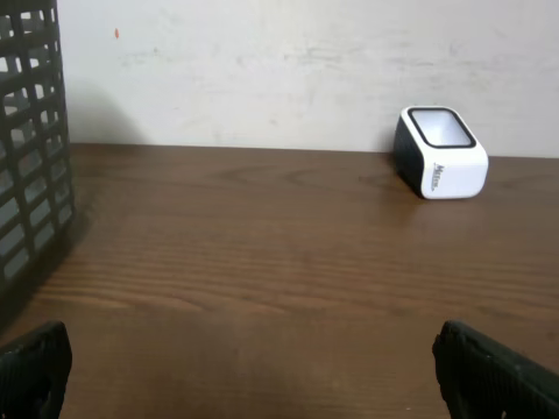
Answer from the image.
Need the farther of point x=312, y=27 and point x=16, y=289 from the camera. Answer in a sentence.

Given point x=312, y=27 and point x=16, y=289, the farther one from the lens is point x=312, y=27.

Need the farther of point x=193, y=242 and point x=386, y=104 from the camera. Answer in a sentence.

Given point x=193, y=242 and point x=386, y=104, the farther one from the lens is point x=386, y=104.

Need the farther of point x=313, y=127 and point x=412, y=249 from the camera. Answer in a sentence.

Given point x=313, y=127 and point x=412, y=249, the farther one from the lens is point x=313, y=127.

Estimate how far from the lens point x=100, y=86 is. Round it. Answer in a sentence.

The distance from the camera to point x=100, y=86 is 52 cm.

